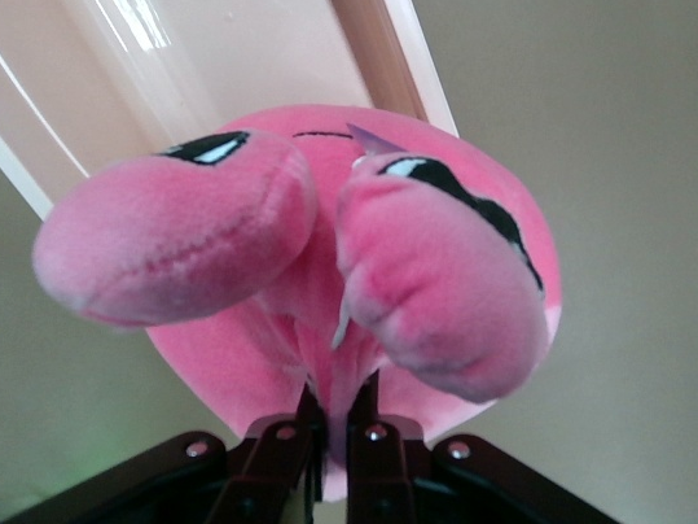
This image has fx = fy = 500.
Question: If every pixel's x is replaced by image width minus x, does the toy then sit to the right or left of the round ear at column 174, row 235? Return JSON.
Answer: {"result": "left"}

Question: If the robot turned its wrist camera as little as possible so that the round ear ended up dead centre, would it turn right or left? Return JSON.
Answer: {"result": "left"}

